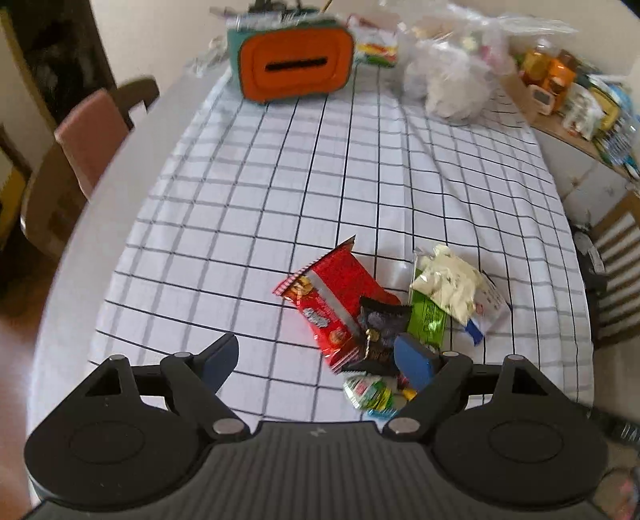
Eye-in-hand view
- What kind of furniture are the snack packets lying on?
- A cloth-covered table
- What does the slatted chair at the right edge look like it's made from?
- It looks like it is made of wood.
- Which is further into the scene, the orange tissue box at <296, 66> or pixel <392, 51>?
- pixel <392, 51>
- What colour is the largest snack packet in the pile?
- Red
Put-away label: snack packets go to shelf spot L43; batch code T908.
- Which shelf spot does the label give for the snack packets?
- L43
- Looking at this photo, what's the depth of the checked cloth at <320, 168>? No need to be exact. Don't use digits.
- four hundred millimetres
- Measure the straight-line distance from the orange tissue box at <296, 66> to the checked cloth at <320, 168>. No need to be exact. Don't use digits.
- one hundred eighty-four millimetres
